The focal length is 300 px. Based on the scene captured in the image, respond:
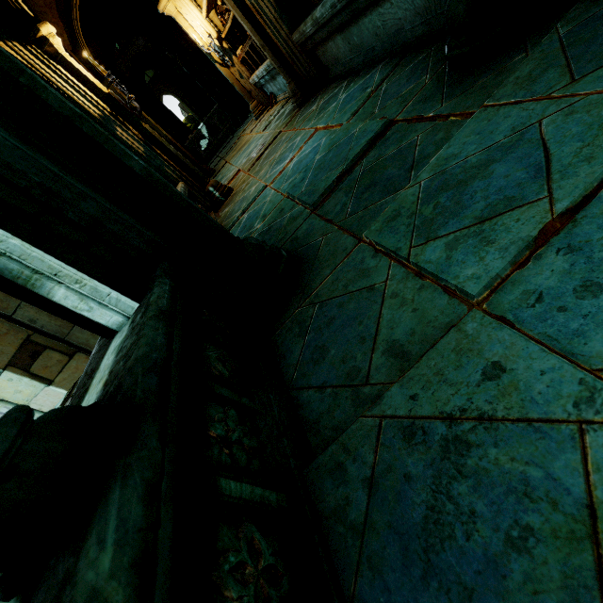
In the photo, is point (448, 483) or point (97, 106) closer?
point (448, 483)

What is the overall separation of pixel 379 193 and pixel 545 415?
66.5 inches

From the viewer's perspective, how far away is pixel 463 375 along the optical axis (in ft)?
3.28

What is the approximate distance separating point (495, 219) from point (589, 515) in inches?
40.2

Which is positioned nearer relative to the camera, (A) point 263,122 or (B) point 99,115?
(B) point 99,115

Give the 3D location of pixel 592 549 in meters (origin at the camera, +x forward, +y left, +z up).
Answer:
(0.63, -0.61, -0.52)

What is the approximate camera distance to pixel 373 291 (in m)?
1.58

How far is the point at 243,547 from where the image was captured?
2.73ft

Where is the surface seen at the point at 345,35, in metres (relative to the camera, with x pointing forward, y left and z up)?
(4.02, -0.58, 3.55)

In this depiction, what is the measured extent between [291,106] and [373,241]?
5.68m

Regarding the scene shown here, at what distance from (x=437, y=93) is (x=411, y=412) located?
2363 mm

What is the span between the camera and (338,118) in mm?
3514

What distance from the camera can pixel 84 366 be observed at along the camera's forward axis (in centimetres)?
621

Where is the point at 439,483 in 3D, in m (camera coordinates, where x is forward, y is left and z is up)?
(0.88, -0.40, -0.53)

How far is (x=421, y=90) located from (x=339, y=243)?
156cm

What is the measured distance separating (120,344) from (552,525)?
1.53 meters

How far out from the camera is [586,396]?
0.77 meters

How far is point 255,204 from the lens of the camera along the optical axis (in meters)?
4.09

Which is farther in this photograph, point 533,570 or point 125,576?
point 533,570

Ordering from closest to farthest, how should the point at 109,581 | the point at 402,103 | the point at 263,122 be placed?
1. the point at 109,581
2. the point at 402,103
3. the point at 263,122

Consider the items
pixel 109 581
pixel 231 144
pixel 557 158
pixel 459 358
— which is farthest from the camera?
pixel 231 144

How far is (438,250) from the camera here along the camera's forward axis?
137 centimetres

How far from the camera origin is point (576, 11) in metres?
1.61
